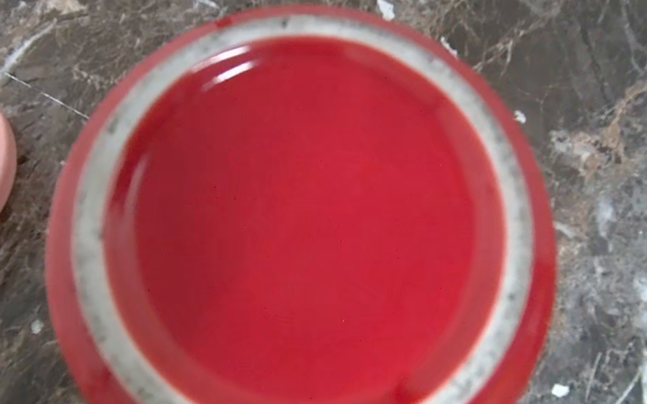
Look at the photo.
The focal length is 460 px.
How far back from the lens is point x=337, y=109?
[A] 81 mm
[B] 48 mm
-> A
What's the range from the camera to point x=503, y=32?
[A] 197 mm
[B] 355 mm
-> A
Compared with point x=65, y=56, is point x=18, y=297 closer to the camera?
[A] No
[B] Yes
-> B
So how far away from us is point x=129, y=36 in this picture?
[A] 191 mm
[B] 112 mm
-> A
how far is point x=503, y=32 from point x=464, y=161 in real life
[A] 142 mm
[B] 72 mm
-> A
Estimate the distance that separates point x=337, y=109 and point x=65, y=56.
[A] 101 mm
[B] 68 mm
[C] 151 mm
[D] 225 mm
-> C
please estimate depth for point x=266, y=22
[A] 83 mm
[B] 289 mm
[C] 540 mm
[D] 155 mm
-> A
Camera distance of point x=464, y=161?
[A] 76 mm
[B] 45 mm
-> A
